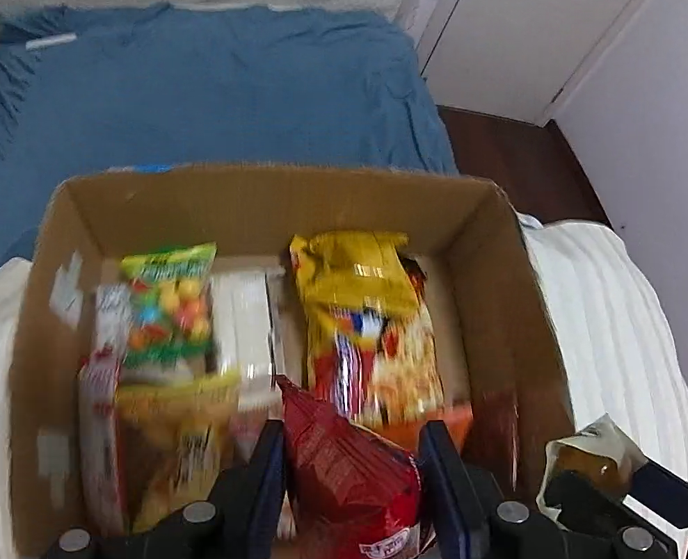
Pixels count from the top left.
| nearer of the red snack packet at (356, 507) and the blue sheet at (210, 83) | the red snack packet |
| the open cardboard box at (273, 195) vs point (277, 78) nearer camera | the open cardboard box at (273, 195) |
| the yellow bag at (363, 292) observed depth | 295 millimetres |
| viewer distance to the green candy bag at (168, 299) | 279 millimetres |
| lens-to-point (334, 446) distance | 101 millimetres |
